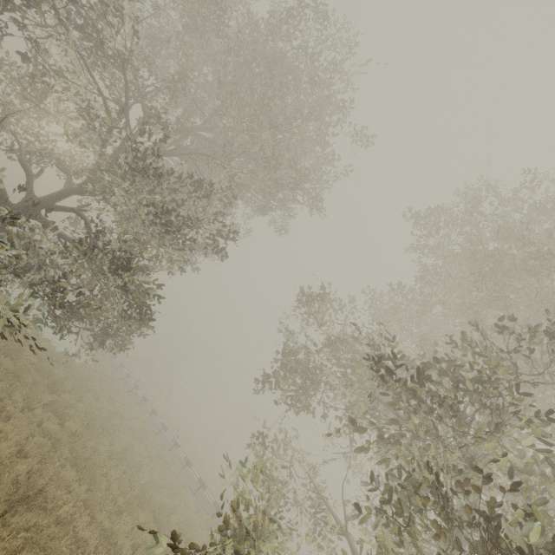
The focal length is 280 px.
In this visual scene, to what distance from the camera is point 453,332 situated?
533 inches

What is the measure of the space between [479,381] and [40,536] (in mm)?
8585

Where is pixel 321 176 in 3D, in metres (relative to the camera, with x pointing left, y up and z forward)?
(-2.32, 5.35, 14.70)

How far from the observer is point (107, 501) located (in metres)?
8.48

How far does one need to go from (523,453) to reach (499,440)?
3.14 metres

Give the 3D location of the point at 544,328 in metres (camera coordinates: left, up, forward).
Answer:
(-12.28, -2.34, 12.78)

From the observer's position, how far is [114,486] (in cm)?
934

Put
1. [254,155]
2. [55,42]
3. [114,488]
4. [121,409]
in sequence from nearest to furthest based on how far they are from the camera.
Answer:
[55,42] < [114,488] < [254,155] < [121,409]

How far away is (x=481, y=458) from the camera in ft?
18.8

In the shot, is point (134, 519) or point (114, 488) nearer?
point (134, 519)

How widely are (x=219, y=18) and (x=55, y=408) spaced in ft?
49.9

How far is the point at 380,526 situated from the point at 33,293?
13.5m

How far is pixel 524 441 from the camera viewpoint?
3264 mm

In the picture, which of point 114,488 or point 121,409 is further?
point 121,409

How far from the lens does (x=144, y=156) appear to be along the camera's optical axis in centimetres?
778

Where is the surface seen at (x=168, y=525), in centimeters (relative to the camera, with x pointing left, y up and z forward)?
(445, -1016, 1135)

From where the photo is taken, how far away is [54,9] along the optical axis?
6.66m

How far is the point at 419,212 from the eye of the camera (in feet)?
38.4

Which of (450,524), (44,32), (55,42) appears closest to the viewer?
(450,524)

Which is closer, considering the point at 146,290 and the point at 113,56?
the point at 146,290

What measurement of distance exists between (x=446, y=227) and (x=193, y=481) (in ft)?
78.9
